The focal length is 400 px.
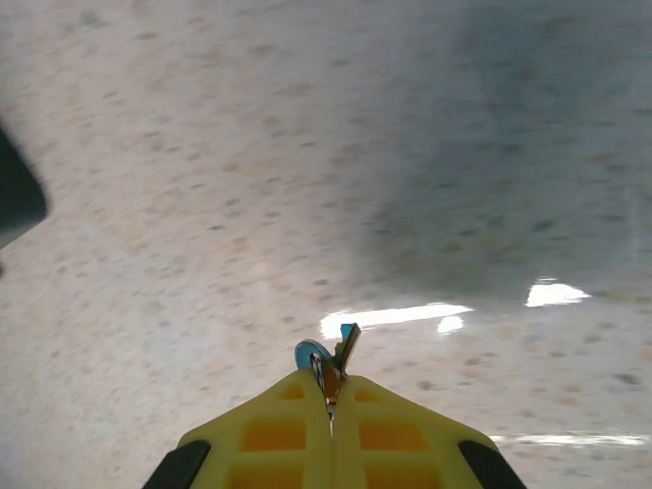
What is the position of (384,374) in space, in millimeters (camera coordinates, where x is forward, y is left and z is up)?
(124, -18, -39)

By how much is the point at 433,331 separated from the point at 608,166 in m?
0.06

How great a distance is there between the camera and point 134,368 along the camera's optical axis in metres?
0.19

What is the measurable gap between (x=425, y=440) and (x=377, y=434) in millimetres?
10

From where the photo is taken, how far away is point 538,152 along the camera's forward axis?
8.1 cm

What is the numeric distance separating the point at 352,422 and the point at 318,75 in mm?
75

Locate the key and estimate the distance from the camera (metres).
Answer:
(340,352), 0.098 metres

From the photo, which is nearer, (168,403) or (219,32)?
(219,32)

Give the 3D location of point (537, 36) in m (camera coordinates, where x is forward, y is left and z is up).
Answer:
(0.073, -0.039, 0.039)

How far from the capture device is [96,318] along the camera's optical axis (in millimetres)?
182

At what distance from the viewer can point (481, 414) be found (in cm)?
11.5

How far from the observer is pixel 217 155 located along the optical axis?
114 millimetres

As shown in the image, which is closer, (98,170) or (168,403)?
(98,170)

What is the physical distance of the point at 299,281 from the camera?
0.12 m

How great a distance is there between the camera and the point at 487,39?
0.08m

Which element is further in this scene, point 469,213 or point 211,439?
point 469,213

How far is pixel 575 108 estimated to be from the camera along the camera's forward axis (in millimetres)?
75

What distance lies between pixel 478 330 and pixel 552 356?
1.8 cm
